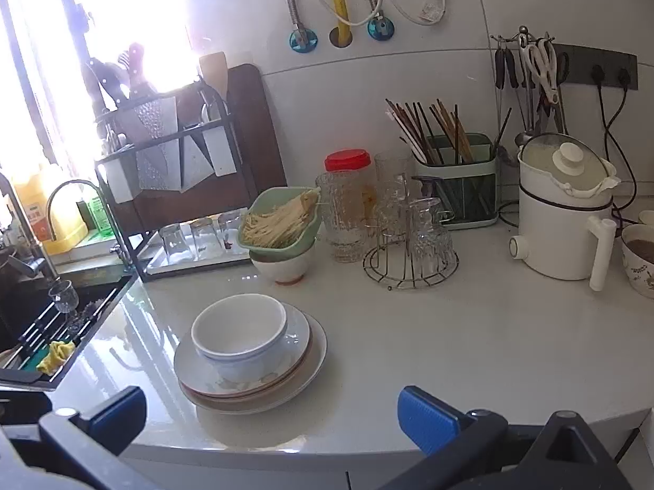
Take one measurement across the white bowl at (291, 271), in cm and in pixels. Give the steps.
Real size ≈ 9.0 cm
Edges: (258, 270), (310, 263)
Apparent size = sqrt((310 - 258)^2 + (270 - 263)^2) = 52 px
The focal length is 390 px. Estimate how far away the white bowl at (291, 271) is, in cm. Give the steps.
Depth = focal length * real size / apparent size = 390 * 9.0 / 52 = 67.5 cm
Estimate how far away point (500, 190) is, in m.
0.75
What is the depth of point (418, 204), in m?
0.56
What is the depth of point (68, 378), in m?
0.61
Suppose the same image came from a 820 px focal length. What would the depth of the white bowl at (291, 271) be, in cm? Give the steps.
Depth = focal length * real size / apparent size = 820 * 9.0 / 52 = 141.9 cm
